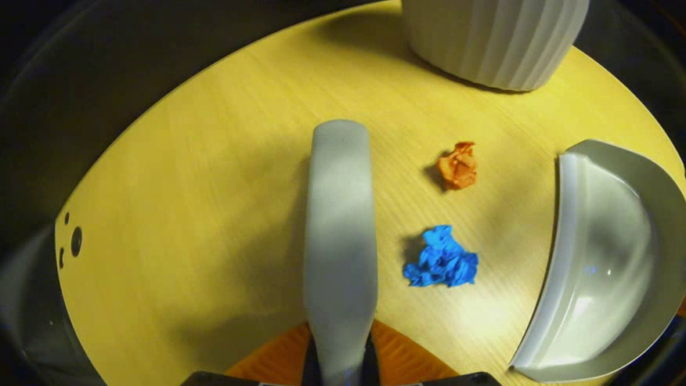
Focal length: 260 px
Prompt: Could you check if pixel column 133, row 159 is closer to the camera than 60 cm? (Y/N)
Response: Y

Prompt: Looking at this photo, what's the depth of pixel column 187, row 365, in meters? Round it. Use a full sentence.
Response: In this image, the depth of pixel column 187, row 365 is roughly 0.13 m.

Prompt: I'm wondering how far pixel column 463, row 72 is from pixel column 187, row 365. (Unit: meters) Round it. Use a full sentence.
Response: A straight line from pixel column 187, row 365 to pixel column 463, row 72 would be 0.39 m long.

